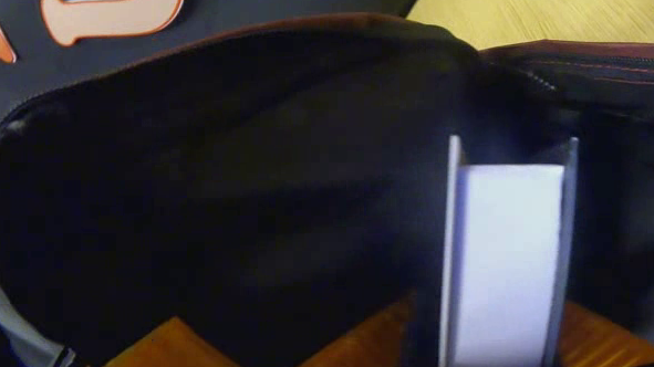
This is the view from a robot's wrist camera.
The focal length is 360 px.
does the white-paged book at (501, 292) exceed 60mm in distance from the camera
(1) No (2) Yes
(2)
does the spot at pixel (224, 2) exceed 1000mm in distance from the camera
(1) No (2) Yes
(1)
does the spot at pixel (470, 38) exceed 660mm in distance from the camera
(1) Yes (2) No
(2)
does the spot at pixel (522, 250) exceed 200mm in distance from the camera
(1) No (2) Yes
(1)
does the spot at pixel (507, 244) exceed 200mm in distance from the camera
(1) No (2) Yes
(1)
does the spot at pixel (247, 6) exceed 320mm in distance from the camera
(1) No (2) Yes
(2)
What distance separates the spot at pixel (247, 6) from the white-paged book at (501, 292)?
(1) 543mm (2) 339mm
(1)
